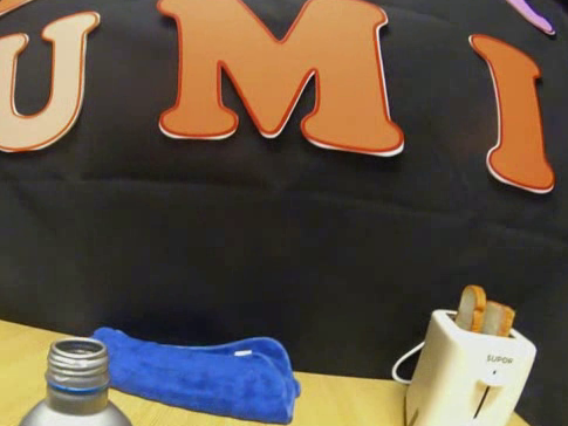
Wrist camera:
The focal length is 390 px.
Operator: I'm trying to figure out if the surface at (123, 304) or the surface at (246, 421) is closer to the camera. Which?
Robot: The surface at (246, 421), by the look of it.
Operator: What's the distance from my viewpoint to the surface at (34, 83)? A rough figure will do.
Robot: Maybe 56 cm.
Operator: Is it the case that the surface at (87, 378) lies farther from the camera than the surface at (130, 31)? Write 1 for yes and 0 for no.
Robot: 0
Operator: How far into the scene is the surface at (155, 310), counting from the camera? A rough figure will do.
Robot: 57 cm or so.
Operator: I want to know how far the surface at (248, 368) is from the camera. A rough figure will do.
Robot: Around 51 cm.
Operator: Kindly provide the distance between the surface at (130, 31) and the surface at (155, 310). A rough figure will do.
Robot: It's about 55 cm.
